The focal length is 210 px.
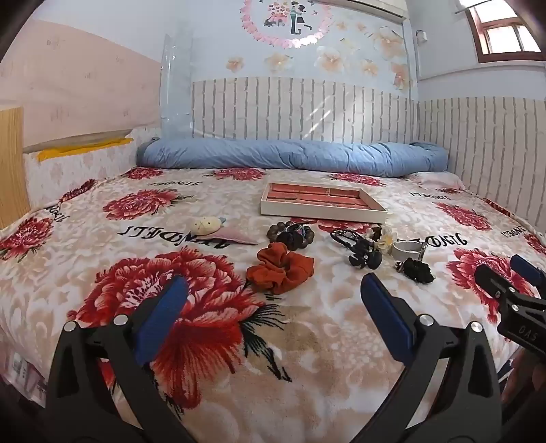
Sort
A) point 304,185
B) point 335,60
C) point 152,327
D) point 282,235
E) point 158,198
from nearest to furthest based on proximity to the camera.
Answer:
point 152,327 < point 282,235 < point 158,198 < point 304,185 < point 335,60

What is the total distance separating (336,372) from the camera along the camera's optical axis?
150 mm

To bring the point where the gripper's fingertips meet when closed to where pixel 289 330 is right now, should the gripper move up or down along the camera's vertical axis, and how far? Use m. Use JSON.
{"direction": "down", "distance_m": 0.086}

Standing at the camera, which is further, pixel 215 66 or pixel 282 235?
pixel 215 66

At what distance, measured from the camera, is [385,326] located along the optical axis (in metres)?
0.074

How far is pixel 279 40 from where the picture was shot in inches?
46.07

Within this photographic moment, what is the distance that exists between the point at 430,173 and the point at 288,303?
126.2 centimetres

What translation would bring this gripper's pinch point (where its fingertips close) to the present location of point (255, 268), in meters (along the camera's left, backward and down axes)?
(0.024, -0.152, 0.035)

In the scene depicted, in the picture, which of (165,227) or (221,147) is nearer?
(165,227)

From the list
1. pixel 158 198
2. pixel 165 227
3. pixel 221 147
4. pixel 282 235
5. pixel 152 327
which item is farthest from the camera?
pixel 221 147

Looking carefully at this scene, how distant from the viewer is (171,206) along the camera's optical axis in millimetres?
541

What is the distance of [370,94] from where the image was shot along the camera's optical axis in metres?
1.317

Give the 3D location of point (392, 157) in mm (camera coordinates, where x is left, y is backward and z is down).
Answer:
(-708, -1075, -356)

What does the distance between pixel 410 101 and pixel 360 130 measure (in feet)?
1.941

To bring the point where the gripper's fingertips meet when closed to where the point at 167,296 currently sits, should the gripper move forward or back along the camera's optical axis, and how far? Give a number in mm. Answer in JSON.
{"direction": "back", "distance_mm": 46}

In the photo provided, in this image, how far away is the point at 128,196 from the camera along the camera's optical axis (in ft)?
2.105

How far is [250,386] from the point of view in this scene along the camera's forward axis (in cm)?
14.0

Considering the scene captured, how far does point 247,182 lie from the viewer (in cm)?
82.0

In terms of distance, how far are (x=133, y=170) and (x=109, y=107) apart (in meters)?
0.409

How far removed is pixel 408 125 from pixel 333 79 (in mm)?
744

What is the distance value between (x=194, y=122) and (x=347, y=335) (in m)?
1.643

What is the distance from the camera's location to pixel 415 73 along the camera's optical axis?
118.4cm

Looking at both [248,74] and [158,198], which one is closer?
[158,198]

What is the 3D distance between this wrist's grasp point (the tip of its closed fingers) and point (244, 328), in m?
0.113

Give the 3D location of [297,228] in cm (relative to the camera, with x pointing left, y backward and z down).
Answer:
(-4.6, -39.7, 2.1)

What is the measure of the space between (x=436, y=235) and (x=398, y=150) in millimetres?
875

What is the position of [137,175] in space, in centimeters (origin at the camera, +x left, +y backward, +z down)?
(73.8, -95.9, -22.5)
